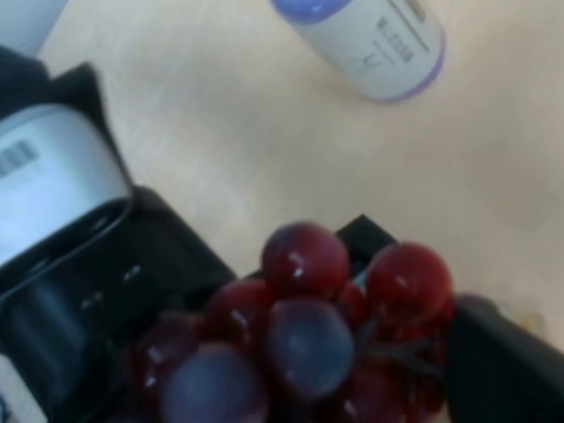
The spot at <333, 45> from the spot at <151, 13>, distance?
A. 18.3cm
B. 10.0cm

A

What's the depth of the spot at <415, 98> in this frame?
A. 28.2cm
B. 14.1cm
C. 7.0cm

A

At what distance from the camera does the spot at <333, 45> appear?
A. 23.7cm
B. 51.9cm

A

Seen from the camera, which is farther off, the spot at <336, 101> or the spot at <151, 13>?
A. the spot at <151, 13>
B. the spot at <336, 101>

A

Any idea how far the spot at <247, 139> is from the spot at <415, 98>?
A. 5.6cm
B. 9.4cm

B

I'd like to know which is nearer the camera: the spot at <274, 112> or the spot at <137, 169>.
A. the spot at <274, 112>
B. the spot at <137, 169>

A

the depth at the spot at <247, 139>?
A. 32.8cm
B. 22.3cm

A

